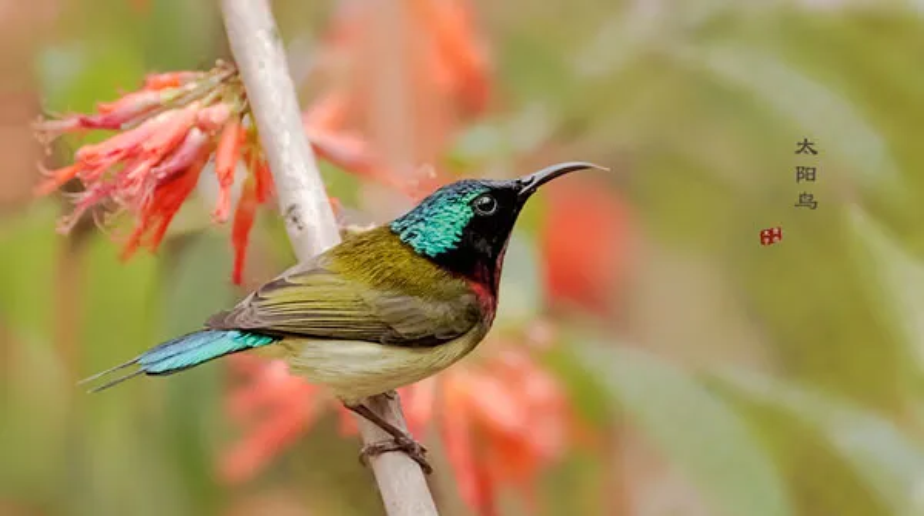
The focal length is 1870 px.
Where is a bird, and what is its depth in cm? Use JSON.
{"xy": [373, 301], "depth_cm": 34.4}
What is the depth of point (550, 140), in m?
0.433
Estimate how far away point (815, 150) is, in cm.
38.6
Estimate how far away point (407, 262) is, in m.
0.350
